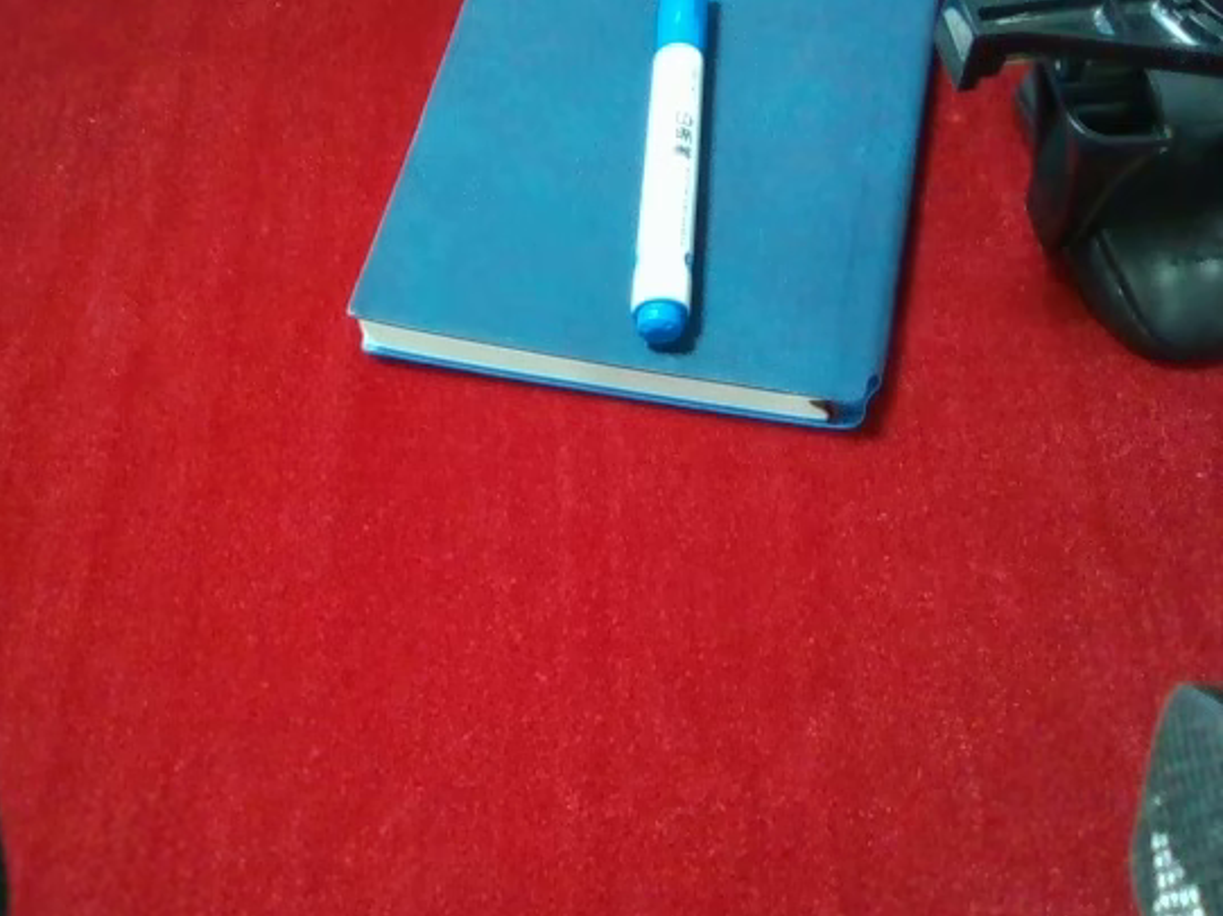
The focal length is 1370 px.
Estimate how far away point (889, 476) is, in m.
0.39
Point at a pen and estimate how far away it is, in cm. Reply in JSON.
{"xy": [677, 68], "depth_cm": 42.9}
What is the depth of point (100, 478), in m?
0.41
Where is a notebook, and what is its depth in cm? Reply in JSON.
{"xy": [502, 254], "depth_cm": 41.6}
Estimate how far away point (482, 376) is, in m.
0.41
